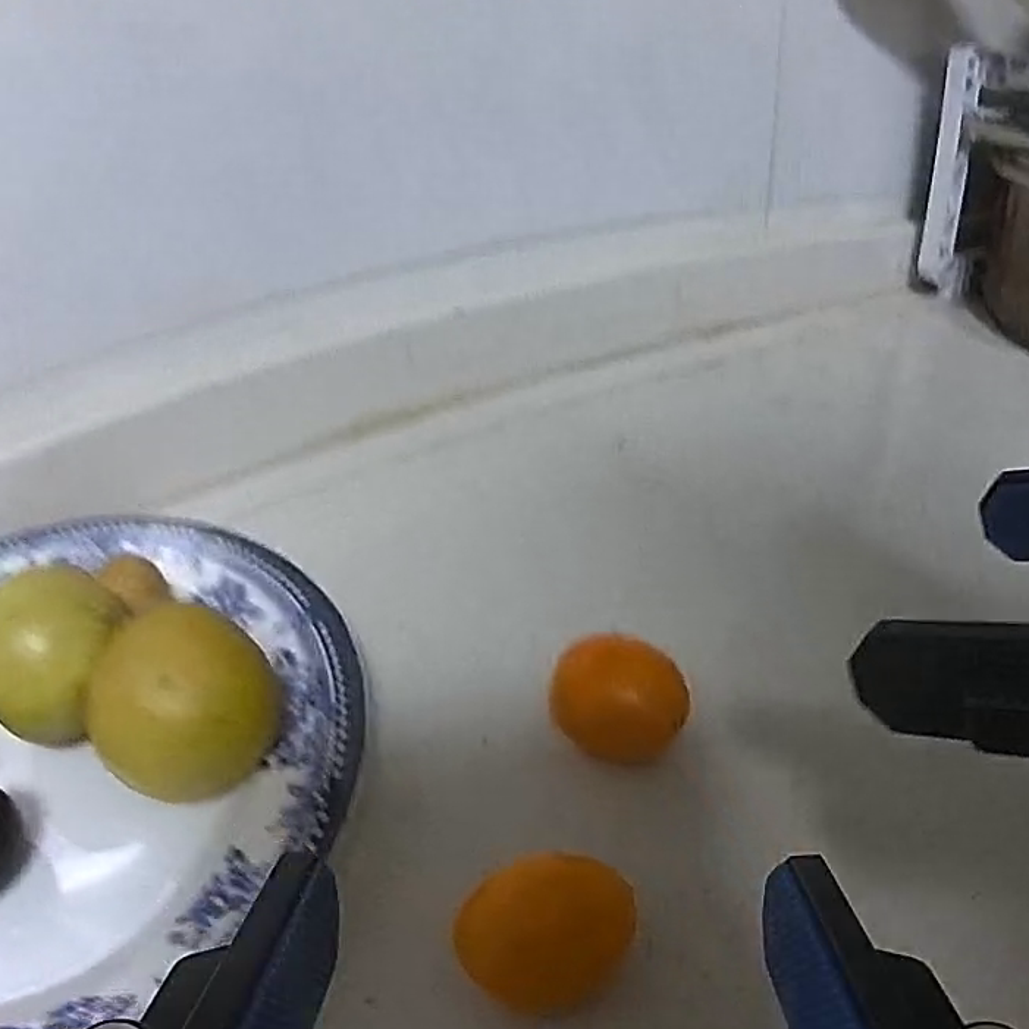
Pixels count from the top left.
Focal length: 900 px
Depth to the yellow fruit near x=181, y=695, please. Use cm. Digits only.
19
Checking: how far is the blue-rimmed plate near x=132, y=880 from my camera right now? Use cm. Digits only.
20
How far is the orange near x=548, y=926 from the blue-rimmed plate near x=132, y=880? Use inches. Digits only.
4
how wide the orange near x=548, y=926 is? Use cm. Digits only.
3
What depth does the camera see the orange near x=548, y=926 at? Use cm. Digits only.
17
